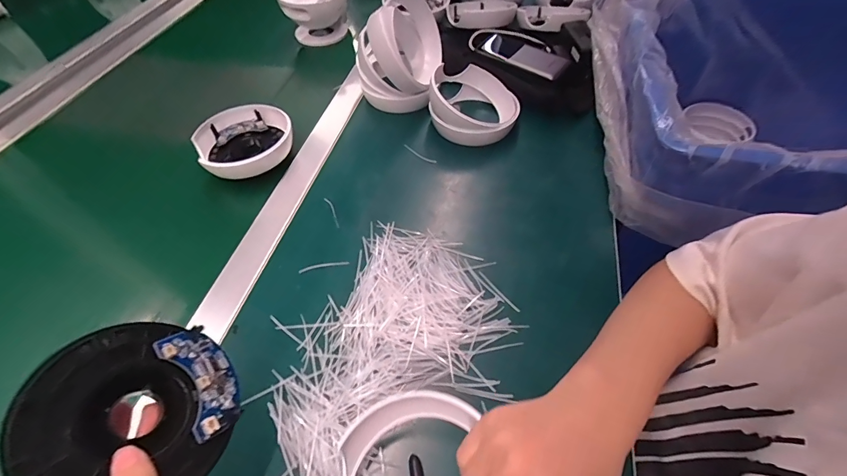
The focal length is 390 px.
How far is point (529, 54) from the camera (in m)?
0.53
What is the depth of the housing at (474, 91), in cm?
50.5
